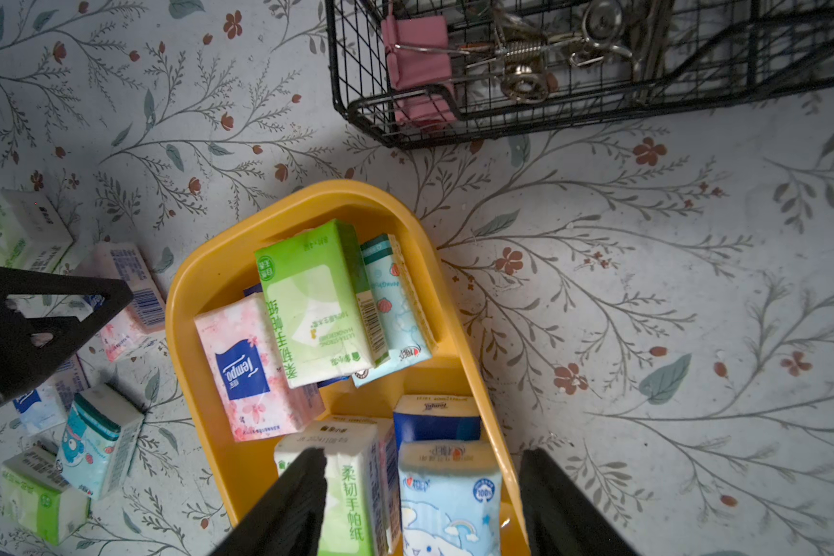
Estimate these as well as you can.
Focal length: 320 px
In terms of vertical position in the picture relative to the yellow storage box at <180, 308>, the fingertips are further down.
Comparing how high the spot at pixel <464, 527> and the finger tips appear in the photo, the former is lower.
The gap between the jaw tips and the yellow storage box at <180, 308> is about 17.6 centimetres.
